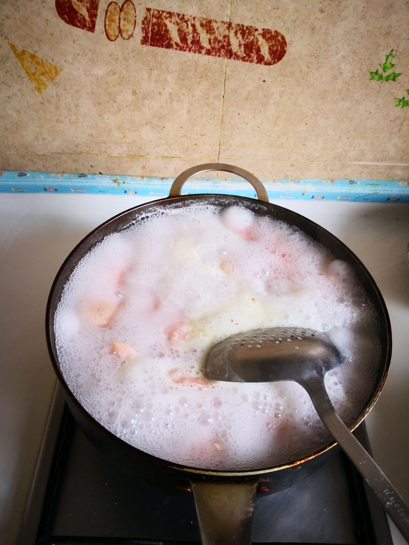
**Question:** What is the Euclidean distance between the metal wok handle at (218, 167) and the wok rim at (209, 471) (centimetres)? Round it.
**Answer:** 35cm.

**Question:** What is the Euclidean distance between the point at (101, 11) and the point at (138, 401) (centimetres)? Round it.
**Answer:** 45cm.

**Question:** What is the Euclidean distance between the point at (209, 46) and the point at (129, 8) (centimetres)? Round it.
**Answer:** 10cm.

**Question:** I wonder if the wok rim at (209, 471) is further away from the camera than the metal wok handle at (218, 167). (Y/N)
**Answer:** N.

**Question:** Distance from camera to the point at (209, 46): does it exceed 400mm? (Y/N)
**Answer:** Y.

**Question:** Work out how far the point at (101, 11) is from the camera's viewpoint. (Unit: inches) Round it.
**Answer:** 20in.

